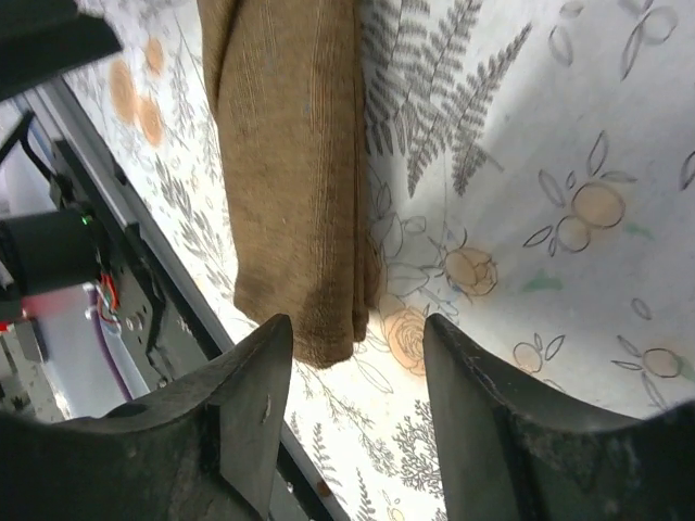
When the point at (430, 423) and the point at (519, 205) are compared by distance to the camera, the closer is the point at (519, 205).
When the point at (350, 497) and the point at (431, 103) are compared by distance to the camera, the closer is the point at (431, 103).
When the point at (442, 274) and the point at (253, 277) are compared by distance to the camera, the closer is the point at (442, 274).
